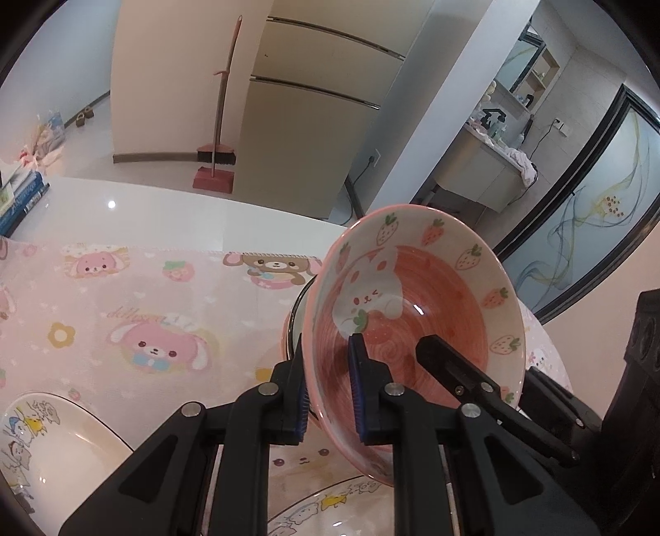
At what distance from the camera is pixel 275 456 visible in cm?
14.2

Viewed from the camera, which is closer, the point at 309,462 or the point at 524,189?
the point at 309,462

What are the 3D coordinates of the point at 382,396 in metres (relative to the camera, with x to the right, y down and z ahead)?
(0.017, 0.039, 0.074)

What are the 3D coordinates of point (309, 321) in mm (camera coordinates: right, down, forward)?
(-6, 15, 80)

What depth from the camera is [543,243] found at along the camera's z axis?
4.679 feet

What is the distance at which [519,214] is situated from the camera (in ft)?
5.084

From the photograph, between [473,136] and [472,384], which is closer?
[472,384]

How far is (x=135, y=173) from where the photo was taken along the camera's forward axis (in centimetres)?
113.7

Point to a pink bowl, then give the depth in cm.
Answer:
(416, 297), 14.7 cm

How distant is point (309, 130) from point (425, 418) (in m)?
1.049

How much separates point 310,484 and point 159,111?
1.653 meters

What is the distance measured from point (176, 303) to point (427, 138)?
1289mm

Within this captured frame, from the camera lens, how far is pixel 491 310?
124mm

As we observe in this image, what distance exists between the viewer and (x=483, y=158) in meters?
1.147

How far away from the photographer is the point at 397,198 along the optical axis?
1.413 metres

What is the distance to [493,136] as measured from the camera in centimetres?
141.1

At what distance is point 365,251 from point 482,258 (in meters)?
0.067

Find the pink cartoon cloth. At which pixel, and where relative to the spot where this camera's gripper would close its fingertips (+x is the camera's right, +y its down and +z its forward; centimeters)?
[123, 297], offset (-17.6, -1.5, 3.4)

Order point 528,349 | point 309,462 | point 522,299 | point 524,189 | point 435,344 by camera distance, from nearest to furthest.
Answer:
point 435,344 < point 309,462 < point 528,349 < point 524,189 < point 522,299
